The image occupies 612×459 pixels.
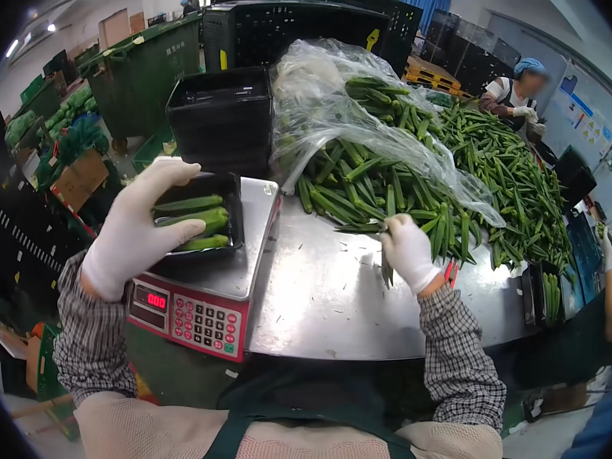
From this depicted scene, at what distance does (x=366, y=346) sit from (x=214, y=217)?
0.335m

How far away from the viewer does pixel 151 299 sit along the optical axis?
1.047ft

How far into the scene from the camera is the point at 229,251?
340 millimetres

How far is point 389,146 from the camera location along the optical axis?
18.91 inches

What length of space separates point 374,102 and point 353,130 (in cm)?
16.0

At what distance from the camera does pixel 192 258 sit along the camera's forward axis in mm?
331

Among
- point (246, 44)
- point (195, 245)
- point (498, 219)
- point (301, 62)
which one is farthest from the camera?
point (246, 44)

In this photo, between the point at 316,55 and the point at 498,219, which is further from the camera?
the point at 498,219

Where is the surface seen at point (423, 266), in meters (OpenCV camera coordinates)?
(0.178, 0.056, 0.321)

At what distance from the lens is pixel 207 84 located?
41.6 centimetres

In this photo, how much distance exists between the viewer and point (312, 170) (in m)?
0.534

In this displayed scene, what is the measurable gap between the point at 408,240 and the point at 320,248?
0.184m

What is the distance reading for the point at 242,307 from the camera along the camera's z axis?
0.316 meters

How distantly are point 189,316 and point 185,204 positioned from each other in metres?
0.180

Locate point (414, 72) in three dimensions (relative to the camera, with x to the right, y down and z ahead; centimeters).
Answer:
(203.0, -301.5, 336.3)

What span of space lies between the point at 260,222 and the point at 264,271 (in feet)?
0.380

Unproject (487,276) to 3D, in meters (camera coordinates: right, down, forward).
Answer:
(0.477, 0.124, 0.473)

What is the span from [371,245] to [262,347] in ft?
0.982

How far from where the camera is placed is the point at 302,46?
1.444 feet

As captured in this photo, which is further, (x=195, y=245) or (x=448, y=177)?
(x=448, y=177)

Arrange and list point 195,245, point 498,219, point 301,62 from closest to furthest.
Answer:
point 195,245, point 301,62, point 498,219

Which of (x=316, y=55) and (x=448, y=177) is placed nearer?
(x=316, y=55)

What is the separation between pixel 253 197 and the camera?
39.2 cm
